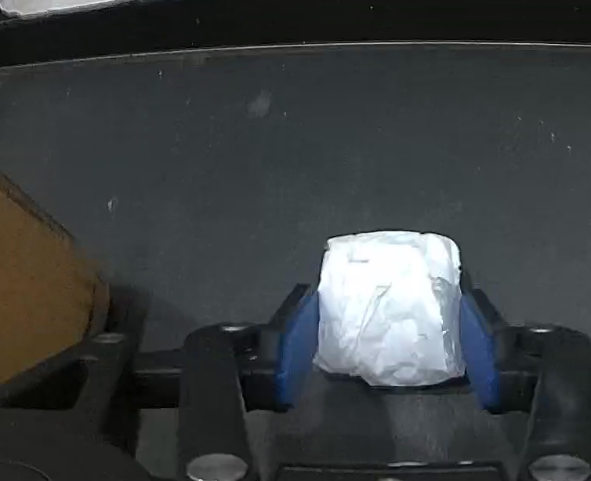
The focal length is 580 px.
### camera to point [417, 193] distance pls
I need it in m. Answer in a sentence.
The camera sees point [417, 193] at a depth of 0.198 metres.

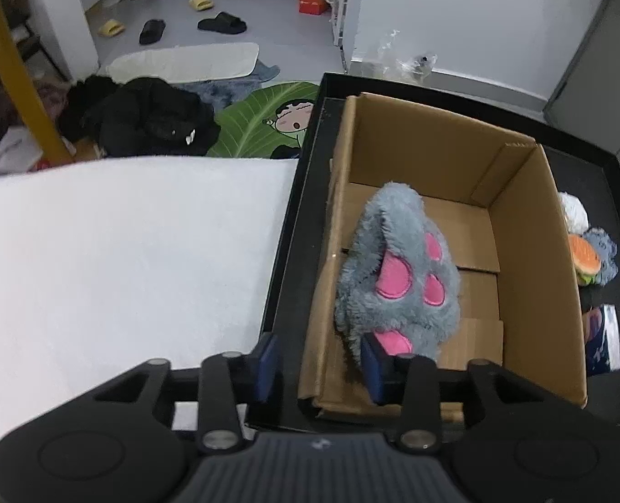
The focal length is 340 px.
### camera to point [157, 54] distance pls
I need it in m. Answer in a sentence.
The camera sees point [157, 54] at a depth of 1.212 metres.

